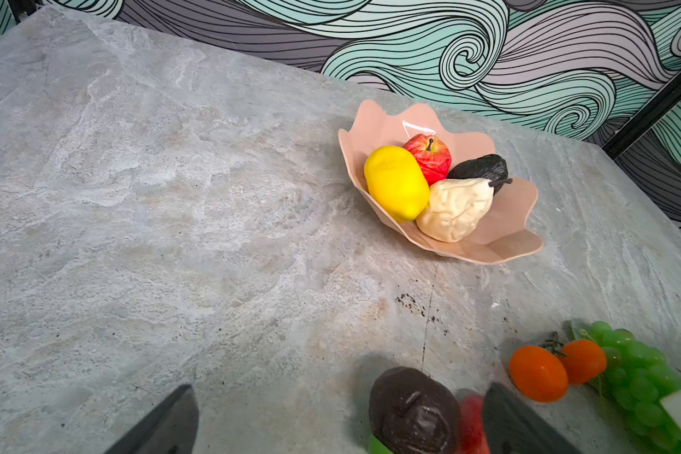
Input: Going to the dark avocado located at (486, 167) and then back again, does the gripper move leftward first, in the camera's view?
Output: No.
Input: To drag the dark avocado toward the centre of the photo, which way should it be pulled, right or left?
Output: Left.
